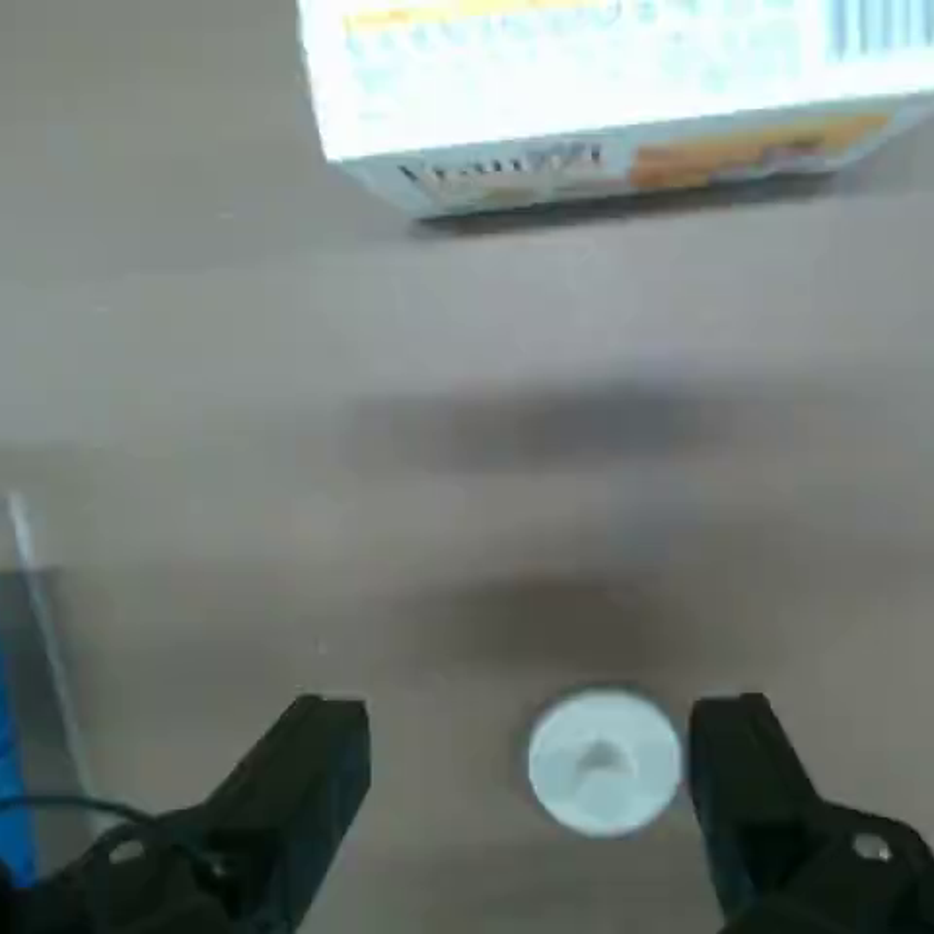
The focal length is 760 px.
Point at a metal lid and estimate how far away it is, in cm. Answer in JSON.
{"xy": [606, 761], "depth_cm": 29.5}
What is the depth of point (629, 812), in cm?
29.5
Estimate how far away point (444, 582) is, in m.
0.290
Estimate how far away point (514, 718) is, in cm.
30.0
